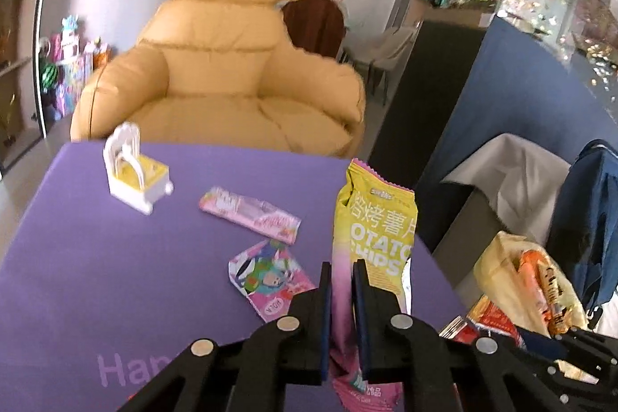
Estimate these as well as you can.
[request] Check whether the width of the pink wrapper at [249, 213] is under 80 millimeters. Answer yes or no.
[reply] yes
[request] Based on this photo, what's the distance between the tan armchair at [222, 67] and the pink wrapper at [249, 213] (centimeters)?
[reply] Close to 73.0 centimeters.
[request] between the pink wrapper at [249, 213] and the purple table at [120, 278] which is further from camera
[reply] The pink wrapper, it's more distant.
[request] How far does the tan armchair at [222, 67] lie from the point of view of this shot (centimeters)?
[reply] 77.2 centimeters, roughly.
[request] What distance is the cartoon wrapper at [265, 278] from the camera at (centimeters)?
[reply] 23.5 centimeters, roughly.
